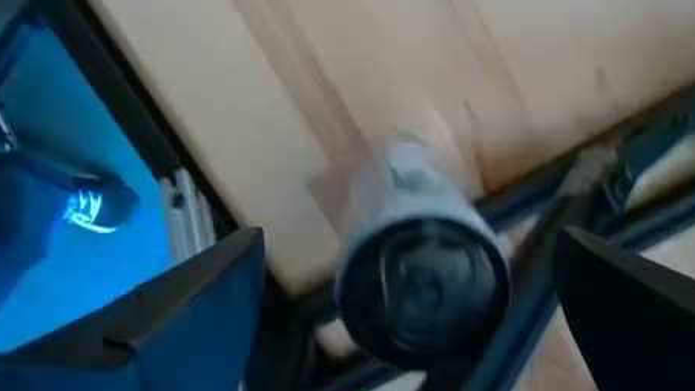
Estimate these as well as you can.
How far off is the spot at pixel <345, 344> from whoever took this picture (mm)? 341 mm
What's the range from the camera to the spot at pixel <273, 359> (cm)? 28.9 cm
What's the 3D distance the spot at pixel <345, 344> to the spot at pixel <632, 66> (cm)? 25.3 cm
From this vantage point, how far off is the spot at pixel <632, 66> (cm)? 28.5 cm
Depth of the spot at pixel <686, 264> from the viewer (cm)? 31.5 cm
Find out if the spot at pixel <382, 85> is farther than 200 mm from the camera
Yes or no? Yes
